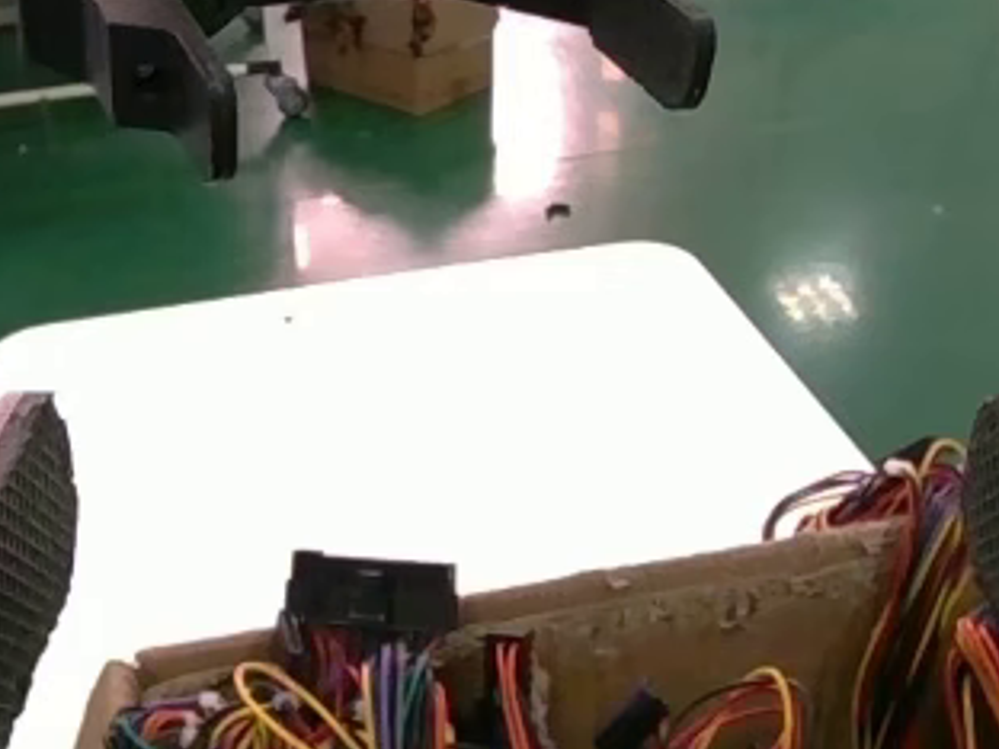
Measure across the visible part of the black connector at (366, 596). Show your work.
True size: about 5.2 cm
Endpoints: (286, 588), (455, 605)
Apparent size = sqrt((455 - 286)^2 + (605 - 588)^2) = 170 px
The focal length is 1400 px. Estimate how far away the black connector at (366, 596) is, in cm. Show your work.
Depth = focal length * true size / apparent size = 1400 * 5.2 / 170 = 42.8 cm
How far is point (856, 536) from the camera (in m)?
0.45
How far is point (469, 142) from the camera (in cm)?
300.5
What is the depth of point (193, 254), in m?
2.63
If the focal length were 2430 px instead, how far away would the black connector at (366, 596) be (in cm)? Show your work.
Depth = focal length * true size / apparent size = 2430 * 5.2 / 170 = 74.3 cm
